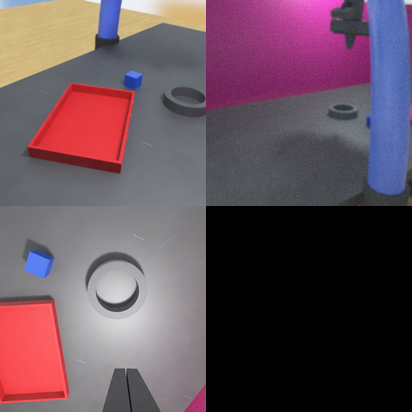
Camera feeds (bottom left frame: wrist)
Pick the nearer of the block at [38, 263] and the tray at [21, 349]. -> block
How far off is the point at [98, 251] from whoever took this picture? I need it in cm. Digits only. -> 31.8
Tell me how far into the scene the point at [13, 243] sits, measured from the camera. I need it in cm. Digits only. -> 31.4
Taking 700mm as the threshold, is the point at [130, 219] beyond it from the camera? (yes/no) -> No
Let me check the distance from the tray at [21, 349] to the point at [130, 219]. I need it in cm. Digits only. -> 32.8
